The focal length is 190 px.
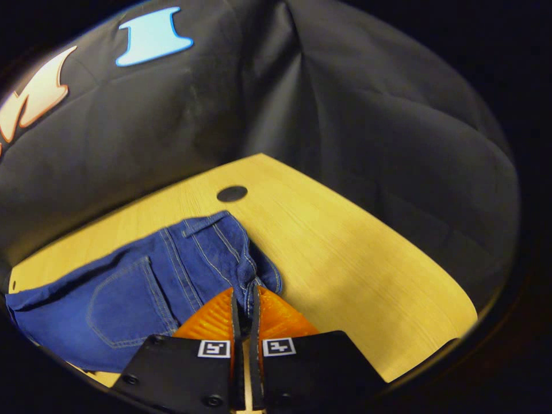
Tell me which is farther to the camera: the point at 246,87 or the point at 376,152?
the point at 376,152

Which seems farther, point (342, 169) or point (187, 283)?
point (342, 169)

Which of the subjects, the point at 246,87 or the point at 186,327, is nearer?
the point at 186,327

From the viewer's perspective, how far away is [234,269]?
0.553ft

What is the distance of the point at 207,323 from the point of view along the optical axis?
0.077m

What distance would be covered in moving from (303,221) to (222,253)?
119 mm

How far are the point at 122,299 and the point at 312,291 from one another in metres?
0.210

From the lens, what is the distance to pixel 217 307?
97mm

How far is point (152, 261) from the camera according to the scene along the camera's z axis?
177mm

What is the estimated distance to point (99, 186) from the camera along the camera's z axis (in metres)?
0.247

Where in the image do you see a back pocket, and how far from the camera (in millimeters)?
(124, 298), 126 millimeters

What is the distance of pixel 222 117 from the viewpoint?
0.362 m

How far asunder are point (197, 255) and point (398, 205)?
56.1cm

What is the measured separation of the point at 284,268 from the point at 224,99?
396 mm

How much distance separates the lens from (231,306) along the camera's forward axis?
3.99 inches

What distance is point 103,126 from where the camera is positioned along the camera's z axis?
19.2 cm

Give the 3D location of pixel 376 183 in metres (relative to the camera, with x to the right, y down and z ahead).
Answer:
(0.325, -0.084, 0.523)

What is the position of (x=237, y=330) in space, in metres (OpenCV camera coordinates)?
(-0.017, 0.074, 0.075)
